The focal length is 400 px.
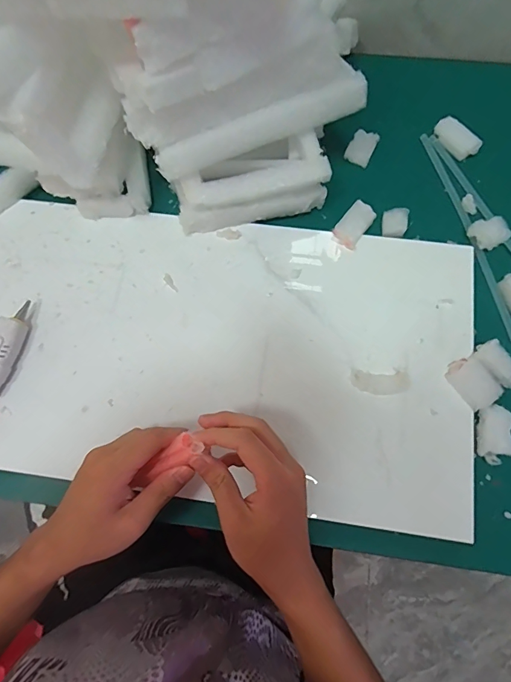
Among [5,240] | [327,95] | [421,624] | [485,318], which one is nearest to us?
[327,95]

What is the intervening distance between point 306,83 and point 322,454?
348 mm

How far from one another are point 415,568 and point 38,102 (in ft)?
3.788

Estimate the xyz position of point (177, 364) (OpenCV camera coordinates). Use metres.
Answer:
(-0.082, 0.024, 0.424)

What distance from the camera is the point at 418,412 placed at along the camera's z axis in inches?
15.33

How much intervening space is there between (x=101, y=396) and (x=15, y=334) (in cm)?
10.7

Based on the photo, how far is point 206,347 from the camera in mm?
427

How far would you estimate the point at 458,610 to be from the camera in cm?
97.4

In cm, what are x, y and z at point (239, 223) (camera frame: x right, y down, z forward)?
(-1.8, -13.2, 45.1)

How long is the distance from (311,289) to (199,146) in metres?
0.178

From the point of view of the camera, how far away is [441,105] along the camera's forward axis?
1.612ft

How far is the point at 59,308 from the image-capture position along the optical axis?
438 millimetres

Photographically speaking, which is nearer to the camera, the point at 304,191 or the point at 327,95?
the point at 327,95

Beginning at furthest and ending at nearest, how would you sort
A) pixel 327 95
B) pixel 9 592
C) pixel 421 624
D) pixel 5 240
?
pixel 421 624 → pixel 5 240 → pixel 327 95 → pixel 9 592

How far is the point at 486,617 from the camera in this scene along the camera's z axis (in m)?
0.966

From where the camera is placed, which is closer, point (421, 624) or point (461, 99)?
point (461, 99)

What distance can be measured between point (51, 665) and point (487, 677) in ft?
3.598

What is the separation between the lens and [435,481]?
0.376 meters

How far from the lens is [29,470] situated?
1.298ft

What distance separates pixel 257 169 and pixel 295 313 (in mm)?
151

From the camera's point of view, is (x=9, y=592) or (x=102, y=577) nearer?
(x=9, y=592)

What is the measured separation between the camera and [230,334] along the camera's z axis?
16.86 inches

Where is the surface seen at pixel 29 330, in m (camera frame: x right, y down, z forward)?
(-0.237, -0.011, 0.425)
